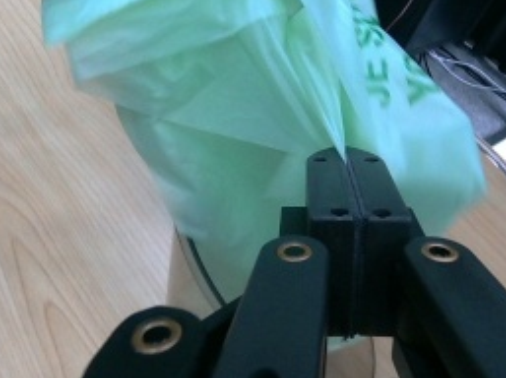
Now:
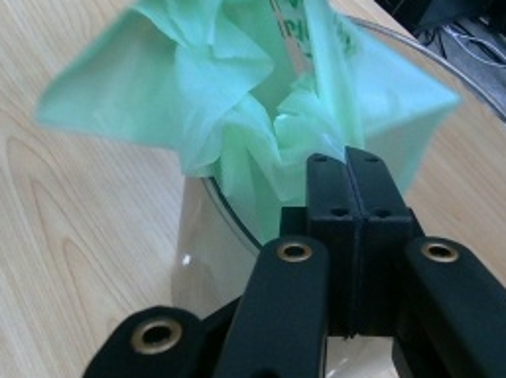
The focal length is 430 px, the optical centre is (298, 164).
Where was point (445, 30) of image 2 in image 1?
[431, 55]
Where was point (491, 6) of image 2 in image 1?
[474, 31]
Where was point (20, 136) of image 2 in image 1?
[1, 192]
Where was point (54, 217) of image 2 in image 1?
[35, 279]
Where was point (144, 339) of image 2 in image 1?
on the gripper
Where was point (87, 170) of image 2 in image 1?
[71, 225]
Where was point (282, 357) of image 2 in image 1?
on the gripper
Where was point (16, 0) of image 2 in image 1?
out of view
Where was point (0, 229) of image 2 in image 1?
out of view
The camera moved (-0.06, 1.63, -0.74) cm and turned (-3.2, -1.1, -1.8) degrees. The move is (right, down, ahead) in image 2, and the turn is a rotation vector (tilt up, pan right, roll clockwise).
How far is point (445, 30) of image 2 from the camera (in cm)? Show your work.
Match in image 1: (431, 55)
Lens distortion: small
With the camera's turn undone = (431, 55) rotated by (3.2, 1.1, 1.8) degrees = (446, 33)
Shift in y = 33 - 30 = 3 px, too small to triangulate
Depth: about 195.9 cm
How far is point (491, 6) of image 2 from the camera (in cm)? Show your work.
Match in image 1: (474, 31)
Lens distortion: small
With the camera's turn undone = (474, 31) rotated by (3.2, 1.1, 1.8) degrees = (492, 9)
Shift in y = 9 - 6 = 3 px, too small to triangulate
Depth: about 203.3 cm
